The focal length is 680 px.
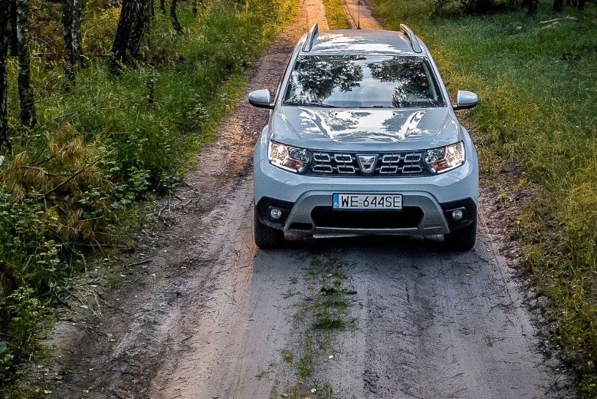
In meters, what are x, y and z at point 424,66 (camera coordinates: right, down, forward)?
(1.36, -1.46, 7.52)

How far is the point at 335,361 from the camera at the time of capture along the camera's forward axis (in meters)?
4.67

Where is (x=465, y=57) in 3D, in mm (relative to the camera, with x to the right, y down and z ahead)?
(4001, -3433, 16653)

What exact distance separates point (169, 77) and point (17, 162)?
20.0 feet

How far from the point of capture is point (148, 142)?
28.7 feet

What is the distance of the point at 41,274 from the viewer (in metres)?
5.49

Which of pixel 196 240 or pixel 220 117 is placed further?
pixel 220 117

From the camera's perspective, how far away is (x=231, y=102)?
1287cm

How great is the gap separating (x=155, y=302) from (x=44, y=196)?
1.91 meters

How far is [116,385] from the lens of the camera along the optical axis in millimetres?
4449

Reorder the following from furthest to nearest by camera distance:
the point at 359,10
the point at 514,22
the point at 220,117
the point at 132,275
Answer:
the point at 359,10
the point at 514,22
the point at 220,117
the point at 132,275

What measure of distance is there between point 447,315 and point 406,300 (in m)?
0.34

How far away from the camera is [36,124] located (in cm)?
863

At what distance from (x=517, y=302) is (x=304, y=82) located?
307 centimetres

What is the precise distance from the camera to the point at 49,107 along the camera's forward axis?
377 inches

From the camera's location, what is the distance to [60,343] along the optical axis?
15.8 feet

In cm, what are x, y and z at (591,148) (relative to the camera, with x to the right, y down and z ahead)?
(344, -62, 839)

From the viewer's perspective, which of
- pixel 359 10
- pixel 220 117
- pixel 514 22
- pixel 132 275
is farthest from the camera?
pixel 359 10

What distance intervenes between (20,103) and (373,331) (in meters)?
6.25

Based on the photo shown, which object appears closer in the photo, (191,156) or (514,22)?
(191,156)

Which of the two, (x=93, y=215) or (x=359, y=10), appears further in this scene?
(x=359, y=10)

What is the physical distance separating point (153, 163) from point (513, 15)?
1772 centimetres

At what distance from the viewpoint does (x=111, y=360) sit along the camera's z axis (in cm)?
473
